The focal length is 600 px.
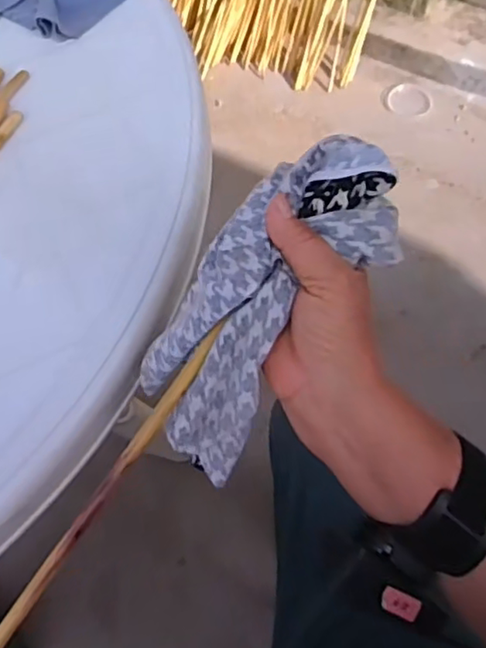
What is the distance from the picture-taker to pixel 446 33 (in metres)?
1.30

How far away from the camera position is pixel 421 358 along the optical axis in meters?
1.11

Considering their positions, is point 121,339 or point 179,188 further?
point 179,188

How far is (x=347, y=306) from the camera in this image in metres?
0.33

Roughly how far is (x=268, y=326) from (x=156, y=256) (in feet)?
0.47

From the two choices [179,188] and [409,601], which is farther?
[179,188]

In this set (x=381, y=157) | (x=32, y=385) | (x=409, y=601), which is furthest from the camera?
(x=32, y=385)

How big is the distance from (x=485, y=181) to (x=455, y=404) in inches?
18.63

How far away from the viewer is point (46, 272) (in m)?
0.44

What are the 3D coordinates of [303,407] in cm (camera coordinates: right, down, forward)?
(3.1, 4.3, 35.3)

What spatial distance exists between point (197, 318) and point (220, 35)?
1.18 meters

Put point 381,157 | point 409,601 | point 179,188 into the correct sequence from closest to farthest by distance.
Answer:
point 381,157
point 409,601
point 179,188

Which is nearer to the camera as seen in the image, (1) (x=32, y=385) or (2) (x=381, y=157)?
(2) (x=381, y=157)

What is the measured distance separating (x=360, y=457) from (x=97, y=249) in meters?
0.24

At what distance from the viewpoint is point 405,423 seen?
345 mm

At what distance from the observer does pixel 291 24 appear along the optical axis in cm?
129.0

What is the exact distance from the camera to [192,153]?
49.2 centimetres

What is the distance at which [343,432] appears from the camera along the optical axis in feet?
1.14

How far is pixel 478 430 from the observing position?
43.75 inches

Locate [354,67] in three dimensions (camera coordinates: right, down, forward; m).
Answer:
(0.251, -0.578, 1.316)

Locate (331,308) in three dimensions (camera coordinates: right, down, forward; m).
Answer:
(0.046, -0.010, 0.333)

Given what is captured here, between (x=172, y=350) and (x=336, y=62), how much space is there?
1.14 metres

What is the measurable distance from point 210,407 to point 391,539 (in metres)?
0.12
